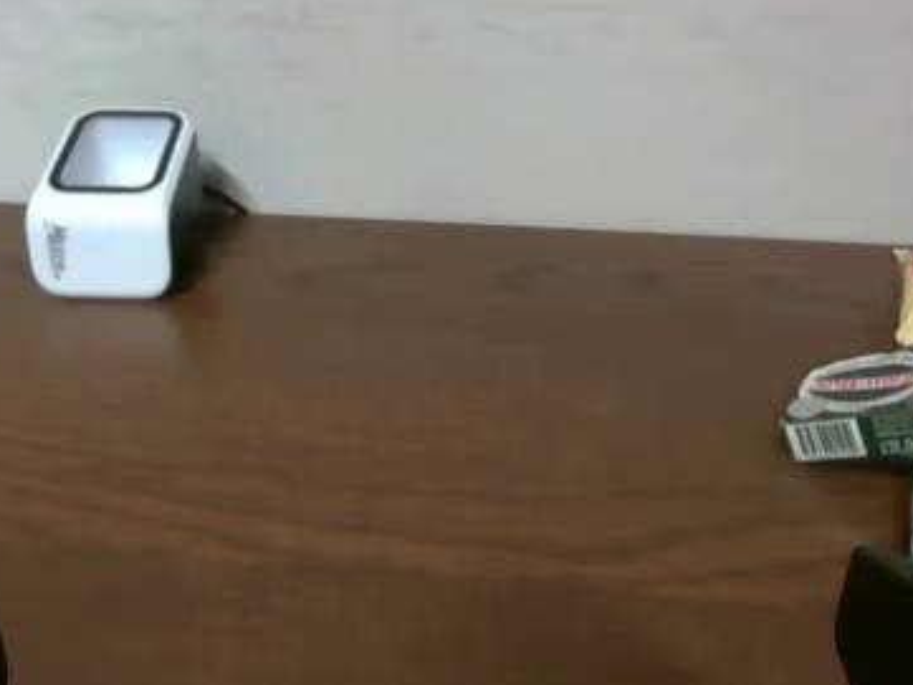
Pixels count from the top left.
1. What is the forward (approach-axis) distance from the jaw tips to the printed barcode?
[A] 24 cm [B] 13 cm
[A]
2. How much do the fingers need to go left or right to get in line with the printed barcode?
[A] 19 cm left [B] 19 cm right
[B]
